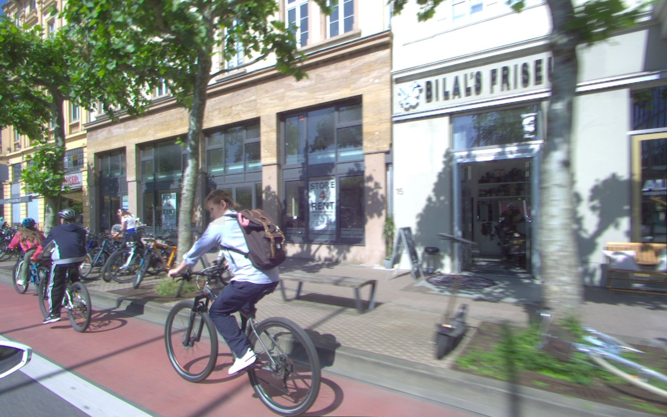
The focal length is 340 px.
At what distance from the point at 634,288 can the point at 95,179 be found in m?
21.5

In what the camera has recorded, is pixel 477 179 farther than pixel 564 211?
Yes

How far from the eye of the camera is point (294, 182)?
464 inches

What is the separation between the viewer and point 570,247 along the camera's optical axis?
3401 millimetres

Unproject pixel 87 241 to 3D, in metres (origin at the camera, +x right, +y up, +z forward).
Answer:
(-3.39, -0.35, 4.68)

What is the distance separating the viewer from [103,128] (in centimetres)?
1724

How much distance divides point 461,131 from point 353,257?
14.3 feet

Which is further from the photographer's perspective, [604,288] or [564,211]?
[604,288]

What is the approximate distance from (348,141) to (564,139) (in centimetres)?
1359

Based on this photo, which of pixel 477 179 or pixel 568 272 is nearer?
pixel 568 272

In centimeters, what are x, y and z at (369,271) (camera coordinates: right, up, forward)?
(93, -141, 887)

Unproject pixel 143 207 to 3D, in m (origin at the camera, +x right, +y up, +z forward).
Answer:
(-8.78, 0.32, 15.76)

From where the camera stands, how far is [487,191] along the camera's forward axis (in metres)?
12.0

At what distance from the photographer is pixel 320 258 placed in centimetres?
1044

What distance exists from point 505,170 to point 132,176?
51.6 ft

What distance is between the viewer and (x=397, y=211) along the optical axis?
8993 mm

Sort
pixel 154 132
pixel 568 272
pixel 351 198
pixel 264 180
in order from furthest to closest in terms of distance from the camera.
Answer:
pixel 351 198
pixel 154 132
pixel 264 180
pixel 568 272

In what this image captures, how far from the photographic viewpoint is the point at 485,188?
1222cm

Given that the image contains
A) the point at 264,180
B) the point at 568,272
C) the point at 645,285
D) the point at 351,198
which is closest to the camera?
the point at 568,272

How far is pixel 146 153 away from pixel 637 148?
57.1 feet

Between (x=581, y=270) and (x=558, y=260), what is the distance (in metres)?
0.22

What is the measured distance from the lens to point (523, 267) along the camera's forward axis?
8740 mm

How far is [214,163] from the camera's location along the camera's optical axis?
1380 centimetres
